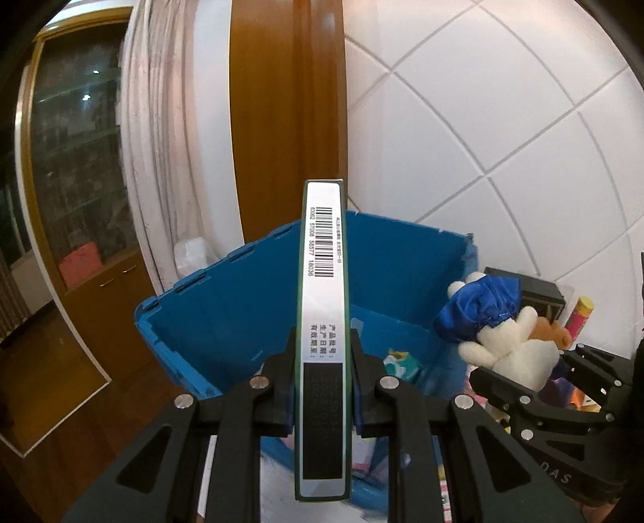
1. Along the viewing direction, how far away is the spot at pixel (314,290)?
approx. 9.6 centimeters
2. Is the spot at pixel (336,85) or is the spot at pixel (304,303) the farther one from the camera?
the spot at pixel (336,85)
3. Can you tell how far the spot at pixel (501,126) is from the camera?
approx. 45.6 centimeters
4. i need the depth for the spot at pixel (129,404)
approx. 101.2 centimeters
5. Depth reading at the spot at pixel (388,71)?
approx. 54.3 centimeters
